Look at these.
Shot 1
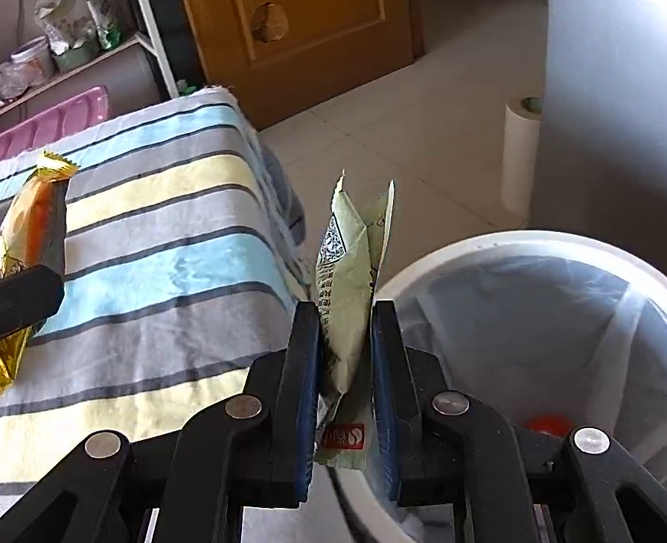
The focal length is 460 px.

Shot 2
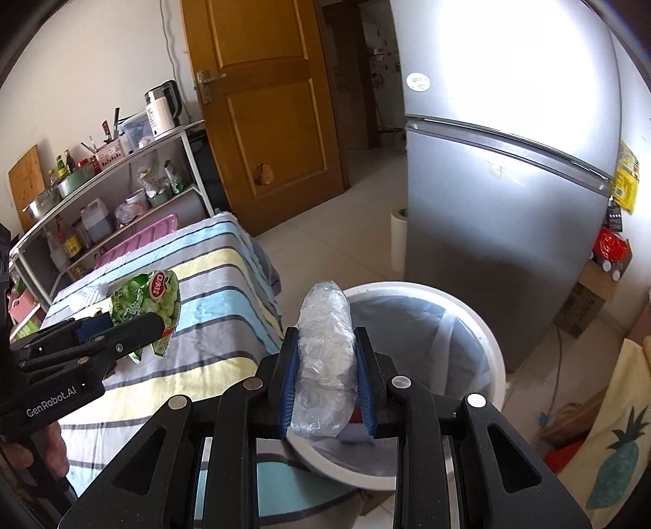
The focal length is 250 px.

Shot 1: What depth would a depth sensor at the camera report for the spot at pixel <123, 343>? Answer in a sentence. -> The depth is 24.2 cm.
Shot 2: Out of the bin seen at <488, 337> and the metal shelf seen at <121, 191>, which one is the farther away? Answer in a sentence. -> It's the metal shelf.
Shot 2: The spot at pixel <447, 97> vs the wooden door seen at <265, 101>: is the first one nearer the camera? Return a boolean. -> True
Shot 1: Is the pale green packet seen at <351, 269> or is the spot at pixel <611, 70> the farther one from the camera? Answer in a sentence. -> The spot at pixel <611, 70> is further.
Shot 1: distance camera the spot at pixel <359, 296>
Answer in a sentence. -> The depth is 11.9 cm.
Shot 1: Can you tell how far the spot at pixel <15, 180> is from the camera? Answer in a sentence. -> It's 40.9 cm away.
